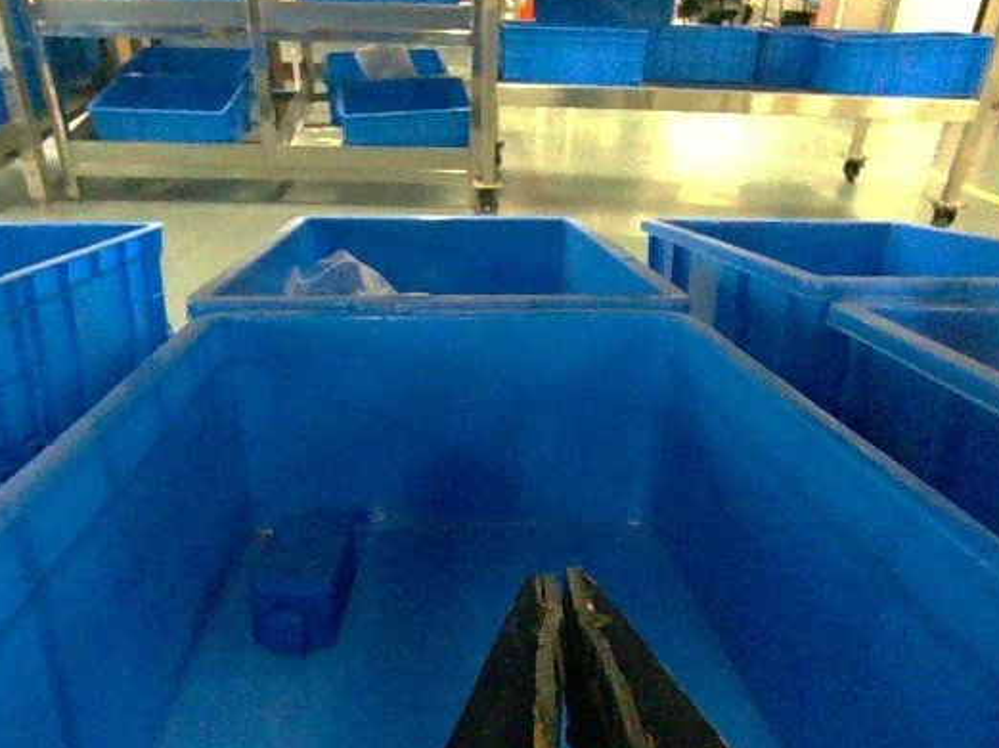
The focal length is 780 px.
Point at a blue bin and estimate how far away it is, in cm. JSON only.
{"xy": [523, 276], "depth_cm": 97.2}
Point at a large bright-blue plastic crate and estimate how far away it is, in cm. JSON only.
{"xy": [64, 299], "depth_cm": 68.9}
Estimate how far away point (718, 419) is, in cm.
43.2
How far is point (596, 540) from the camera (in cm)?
53.2
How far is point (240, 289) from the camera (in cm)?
60.3
